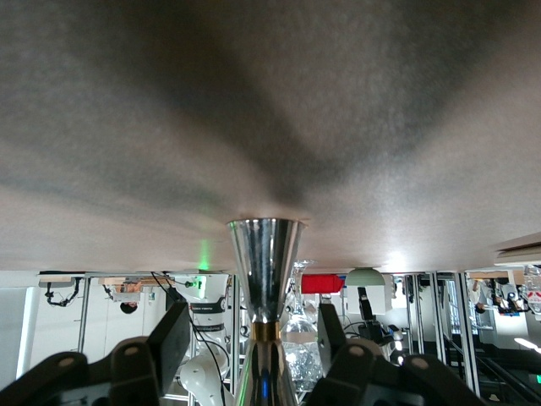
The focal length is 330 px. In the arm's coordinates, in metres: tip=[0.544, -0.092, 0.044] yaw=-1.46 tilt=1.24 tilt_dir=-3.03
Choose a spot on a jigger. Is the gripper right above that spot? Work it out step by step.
Jigger: pixel (265, 279)
Where the gripper would land: (252, 330)
Offset right in the picture ≈ 0.007 m
Offset up in the picture ≈ 0.014 m
Picture right, in the arm's axes = (cos(yaw), sin(yaw)) = (cos(-1.46), sin(-1.46)) = (0.111, -0.994)
Picture up, in the arm's axes = (-sin(yaw), cos(yaw)) = (0.994, 0.111)
Move = offset right * picture right + offset up * picture up = 0.007 * (0.111, -0.994) + 0.014 * (0.994, 0.111) = (0.015, -0.005) m
Goal = tip + move = (0.544, -0.092) + (0.015, -0.005) = (0.559, -0.097) m
Length of the move = sqrt(0.015^2 + (-0.005)^2) = 0.016 m
Lined up (within 0.02 m)? 0.016 < 0.02, so yes
